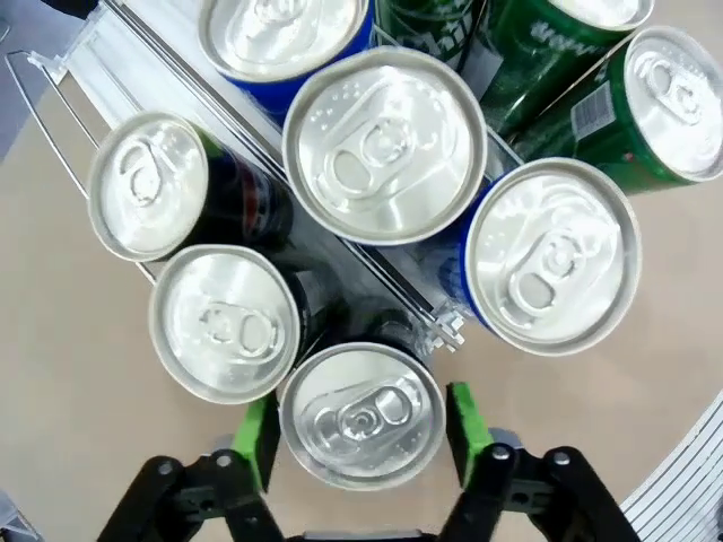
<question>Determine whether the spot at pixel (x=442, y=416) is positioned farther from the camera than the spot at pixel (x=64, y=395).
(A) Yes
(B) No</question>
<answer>(B) No</answer>
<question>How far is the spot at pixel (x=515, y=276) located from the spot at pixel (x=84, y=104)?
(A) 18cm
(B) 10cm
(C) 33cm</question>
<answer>(C) 33cm</answer>
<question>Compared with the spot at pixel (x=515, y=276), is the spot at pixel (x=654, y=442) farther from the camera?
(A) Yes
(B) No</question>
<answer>(A) Yes</answer>
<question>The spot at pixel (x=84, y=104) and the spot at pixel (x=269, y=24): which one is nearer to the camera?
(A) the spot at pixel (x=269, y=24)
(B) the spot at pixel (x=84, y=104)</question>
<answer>(A) the spot at pixel (x=269, y=24)</answer>
